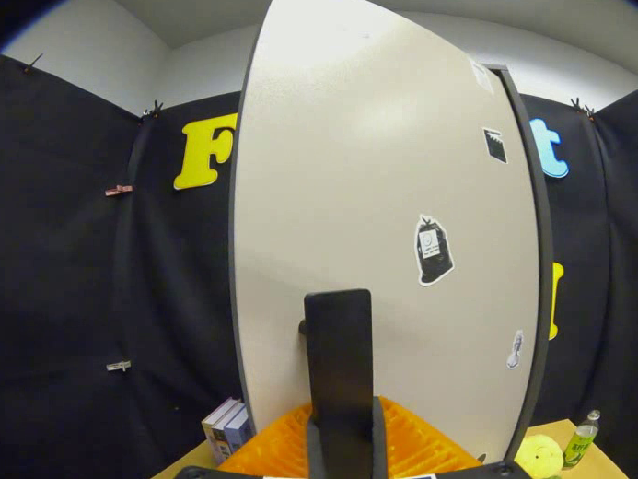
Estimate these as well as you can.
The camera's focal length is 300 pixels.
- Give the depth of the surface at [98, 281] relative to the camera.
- I'd estimate 0.790 m.
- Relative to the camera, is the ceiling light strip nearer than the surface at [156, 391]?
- I don't see any ceiling light strip in this image.
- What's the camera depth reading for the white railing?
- I can't tell, because I don't see any white railing.
